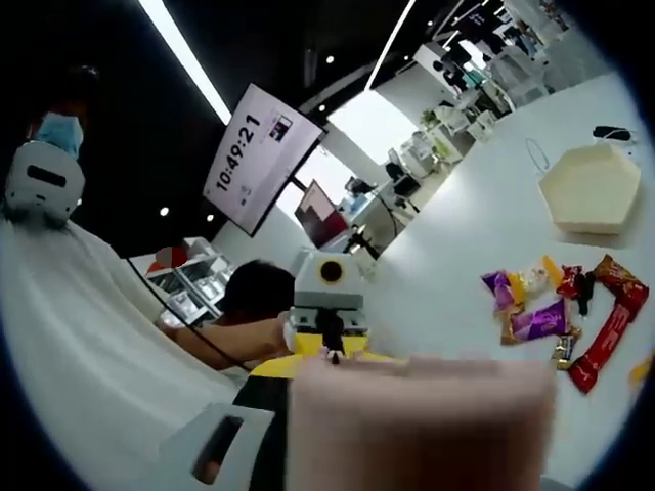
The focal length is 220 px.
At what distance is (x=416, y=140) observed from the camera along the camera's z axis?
12.198 ft

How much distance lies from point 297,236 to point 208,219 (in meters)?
2.092

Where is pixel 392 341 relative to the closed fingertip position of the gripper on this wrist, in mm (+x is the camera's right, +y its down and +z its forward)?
(94, 97, 217)

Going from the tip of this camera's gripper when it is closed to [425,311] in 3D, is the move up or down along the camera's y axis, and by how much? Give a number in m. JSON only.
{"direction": "down", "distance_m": 0.044}

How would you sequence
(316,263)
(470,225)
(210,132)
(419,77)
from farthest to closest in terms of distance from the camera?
1. (419,77)
2. (210,132)
3. (470,225)
4. (316,263)

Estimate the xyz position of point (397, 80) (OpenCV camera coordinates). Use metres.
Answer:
(1.665, -4.390, 3.982)

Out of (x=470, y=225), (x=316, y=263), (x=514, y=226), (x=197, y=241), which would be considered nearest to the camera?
(x=316, y=263)

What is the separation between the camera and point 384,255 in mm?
686

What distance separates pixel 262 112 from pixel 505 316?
83.9 cm

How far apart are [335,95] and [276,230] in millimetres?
3344

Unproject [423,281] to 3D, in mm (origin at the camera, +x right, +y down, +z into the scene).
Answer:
(183, 57, 405)

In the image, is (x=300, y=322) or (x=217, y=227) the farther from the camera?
(x=217, y=227)

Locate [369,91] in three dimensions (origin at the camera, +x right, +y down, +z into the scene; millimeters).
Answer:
(927, -3941, 4121)

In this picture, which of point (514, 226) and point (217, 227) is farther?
point (217, 227)

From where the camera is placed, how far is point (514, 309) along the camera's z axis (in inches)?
7.01

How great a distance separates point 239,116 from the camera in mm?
634

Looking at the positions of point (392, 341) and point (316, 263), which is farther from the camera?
point (392, 341)

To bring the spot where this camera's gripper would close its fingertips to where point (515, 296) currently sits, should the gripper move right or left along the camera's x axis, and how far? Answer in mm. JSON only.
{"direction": "right", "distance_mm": 205}

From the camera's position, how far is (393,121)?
420.9cm

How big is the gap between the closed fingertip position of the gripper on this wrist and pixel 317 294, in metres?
0.112

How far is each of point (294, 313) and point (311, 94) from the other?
4.447m

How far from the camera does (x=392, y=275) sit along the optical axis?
0.537 meters

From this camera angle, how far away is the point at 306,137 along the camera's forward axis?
64.3cm

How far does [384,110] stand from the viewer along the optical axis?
4195 millimetres

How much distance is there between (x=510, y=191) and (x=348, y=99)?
5.214 m

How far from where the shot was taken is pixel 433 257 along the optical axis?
0.440 meters

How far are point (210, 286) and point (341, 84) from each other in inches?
175.26
